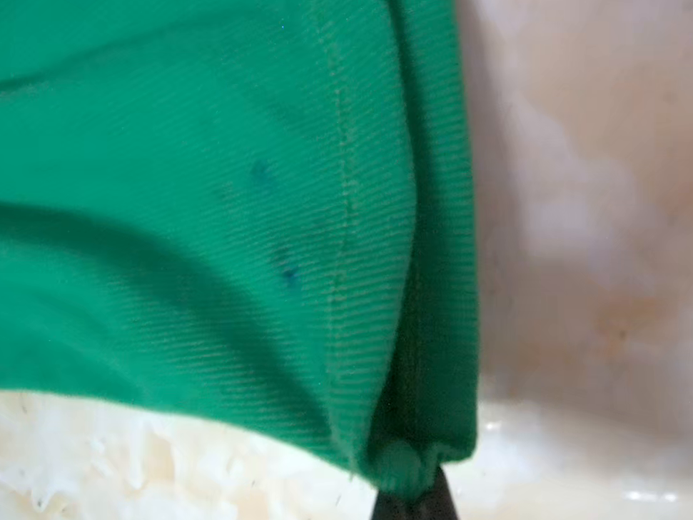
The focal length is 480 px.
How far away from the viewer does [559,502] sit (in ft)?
0.369

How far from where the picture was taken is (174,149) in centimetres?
11.5

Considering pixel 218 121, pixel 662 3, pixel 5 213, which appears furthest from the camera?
pixel 5 213

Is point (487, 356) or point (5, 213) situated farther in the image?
point (5, 213)

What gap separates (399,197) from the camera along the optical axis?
97mm

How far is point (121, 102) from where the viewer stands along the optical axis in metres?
0.116

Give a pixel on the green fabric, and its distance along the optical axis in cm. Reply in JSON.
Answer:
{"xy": [53, 113], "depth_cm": 12.8}

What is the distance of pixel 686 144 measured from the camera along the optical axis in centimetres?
8.2

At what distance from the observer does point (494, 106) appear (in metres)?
0.095

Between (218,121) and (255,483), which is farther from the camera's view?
(255,483)

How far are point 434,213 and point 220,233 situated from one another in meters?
0.051

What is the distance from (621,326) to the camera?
0.096 m

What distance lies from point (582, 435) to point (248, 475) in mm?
101

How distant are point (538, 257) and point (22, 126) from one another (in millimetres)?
133

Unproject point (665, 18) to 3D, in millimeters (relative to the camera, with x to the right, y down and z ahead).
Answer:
(58, -41, 78)

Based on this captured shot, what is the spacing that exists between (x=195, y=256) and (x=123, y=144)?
0.030 meters

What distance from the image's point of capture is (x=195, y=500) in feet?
0.564

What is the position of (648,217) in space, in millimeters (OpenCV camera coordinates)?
(60, -8, 88)
